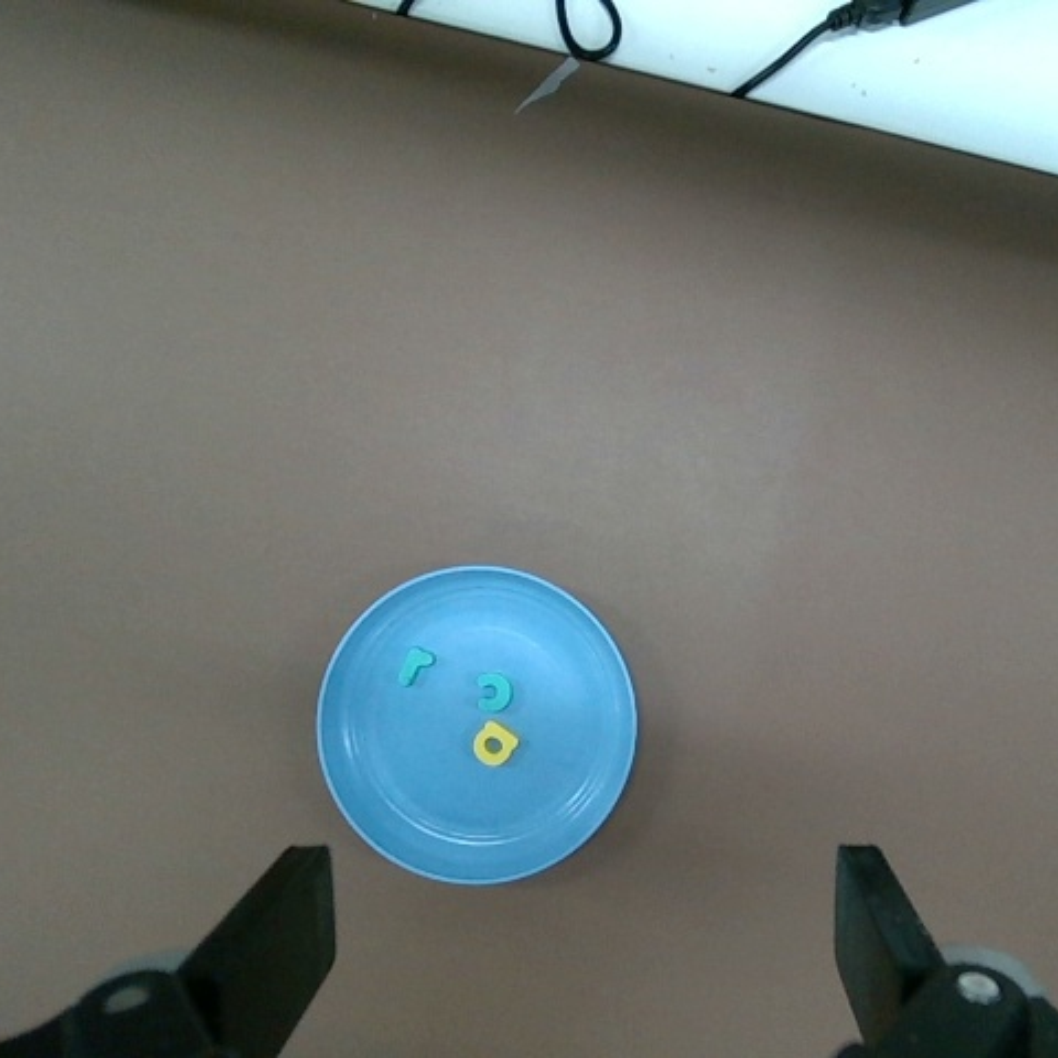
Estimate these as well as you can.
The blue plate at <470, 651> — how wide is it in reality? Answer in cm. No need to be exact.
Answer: I'd estimate 20 cm.
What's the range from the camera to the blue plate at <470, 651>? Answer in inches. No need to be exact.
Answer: Maybe 22 in.
